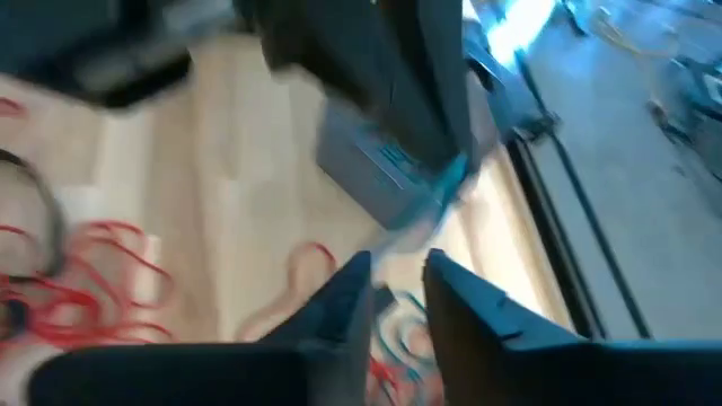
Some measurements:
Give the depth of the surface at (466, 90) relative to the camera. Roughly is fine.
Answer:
Roughly 110 mm from the viewpoint.
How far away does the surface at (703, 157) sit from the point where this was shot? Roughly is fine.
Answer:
2412 mm.
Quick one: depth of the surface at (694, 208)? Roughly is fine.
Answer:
Roughly 2102 mm from the viewpoint.
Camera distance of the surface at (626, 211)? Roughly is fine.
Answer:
About 1885 mm.
